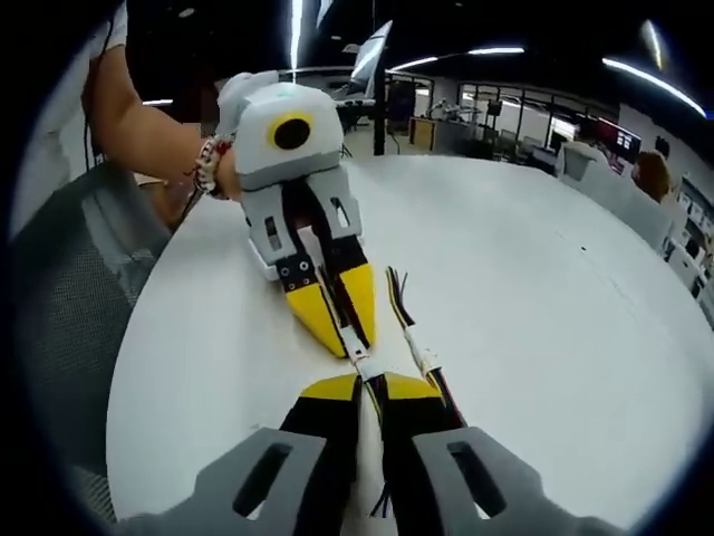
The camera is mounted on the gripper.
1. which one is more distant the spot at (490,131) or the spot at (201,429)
the spot at (490,131)
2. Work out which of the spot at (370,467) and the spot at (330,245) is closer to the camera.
the spot at (370,467)
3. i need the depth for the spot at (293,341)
0.149 m
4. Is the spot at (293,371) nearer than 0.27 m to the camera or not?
yes
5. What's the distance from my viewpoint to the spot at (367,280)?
0.149 m
